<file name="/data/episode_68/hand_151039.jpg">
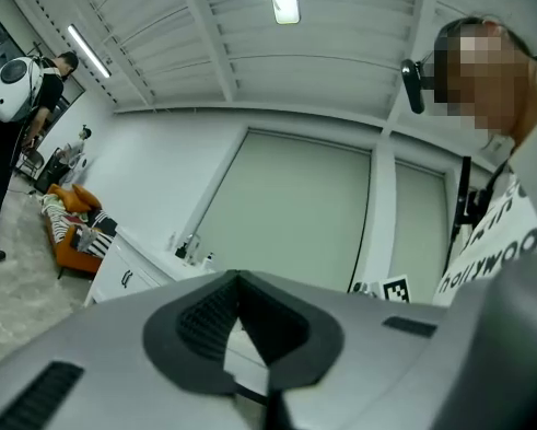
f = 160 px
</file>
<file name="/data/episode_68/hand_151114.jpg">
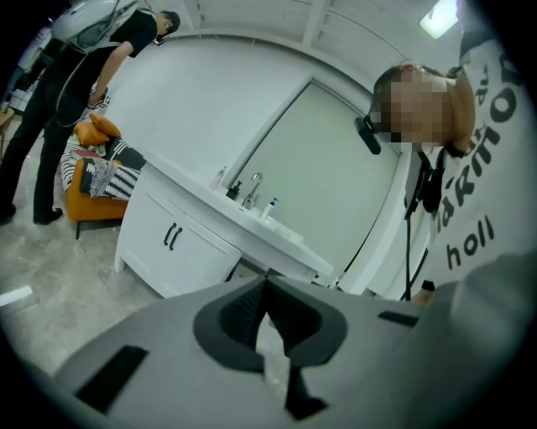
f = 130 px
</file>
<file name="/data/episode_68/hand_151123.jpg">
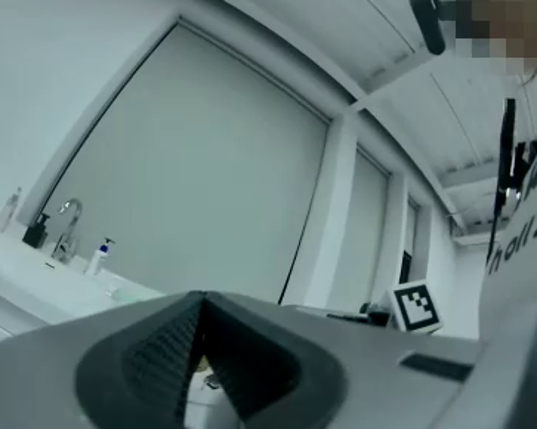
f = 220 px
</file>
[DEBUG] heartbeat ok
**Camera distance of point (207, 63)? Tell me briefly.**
Depth: 1.35 meters.

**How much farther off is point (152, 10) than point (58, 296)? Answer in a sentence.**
Point (152, 10) is farther by 0.57 meters.

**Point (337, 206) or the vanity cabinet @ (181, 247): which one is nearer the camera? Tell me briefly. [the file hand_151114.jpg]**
The vanity cabinet @ (181, 247), I think.

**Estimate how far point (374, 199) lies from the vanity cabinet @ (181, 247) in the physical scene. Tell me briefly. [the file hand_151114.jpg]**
Just about 1.79 meters.

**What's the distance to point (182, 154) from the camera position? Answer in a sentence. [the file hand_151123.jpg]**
Its depth is about 1.19 meters.

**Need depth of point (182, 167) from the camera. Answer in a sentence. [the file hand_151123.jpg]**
Point (182, 167) sits about 1.19 meters away.

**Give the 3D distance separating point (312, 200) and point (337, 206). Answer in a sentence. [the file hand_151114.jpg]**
My estimate is 0.28 meters.

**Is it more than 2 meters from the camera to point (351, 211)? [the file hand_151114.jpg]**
No

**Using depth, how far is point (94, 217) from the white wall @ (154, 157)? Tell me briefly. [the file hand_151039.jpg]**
Roughly 1.24 meters.

